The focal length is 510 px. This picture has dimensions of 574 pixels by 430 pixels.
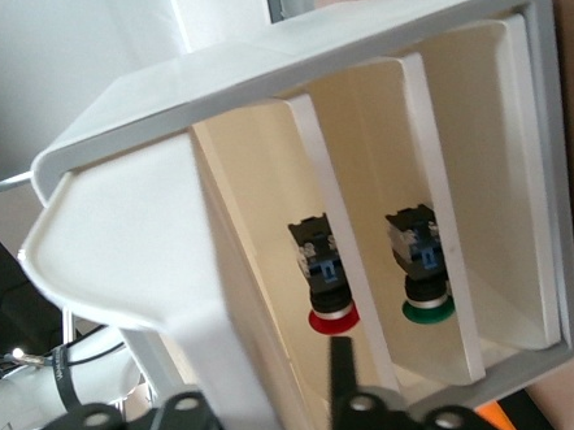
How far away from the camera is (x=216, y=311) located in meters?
0.110

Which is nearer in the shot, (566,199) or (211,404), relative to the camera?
(211,404)

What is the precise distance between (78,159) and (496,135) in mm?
264

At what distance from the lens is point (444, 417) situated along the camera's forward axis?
111 mm

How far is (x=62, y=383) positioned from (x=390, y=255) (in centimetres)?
49.2

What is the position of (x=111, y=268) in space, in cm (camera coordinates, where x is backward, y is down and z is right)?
(-14.0, 1.4, -4.7)

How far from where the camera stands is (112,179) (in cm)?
22.2

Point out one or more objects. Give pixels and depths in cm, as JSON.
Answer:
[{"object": "green button", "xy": [425, 291], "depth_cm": 34.9}, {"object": "red button", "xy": [330, 296], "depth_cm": 34.3}]

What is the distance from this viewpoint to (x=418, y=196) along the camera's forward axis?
1.113 feet

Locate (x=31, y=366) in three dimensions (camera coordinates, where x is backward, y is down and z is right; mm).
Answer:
(-665, 192, -322)

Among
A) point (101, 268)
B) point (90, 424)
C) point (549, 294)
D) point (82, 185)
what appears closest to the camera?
point (90, 424)

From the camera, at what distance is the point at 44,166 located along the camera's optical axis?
244 millimetres

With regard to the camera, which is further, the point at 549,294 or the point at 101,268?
the point at 549,294

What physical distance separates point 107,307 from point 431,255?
25.6 cm

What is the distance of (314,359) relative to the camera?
0.390 m

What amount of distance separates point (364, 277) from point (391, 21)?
0.503 ft

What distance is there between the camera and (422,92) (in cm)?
28.1

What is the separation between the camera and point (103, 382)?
664 millimetres
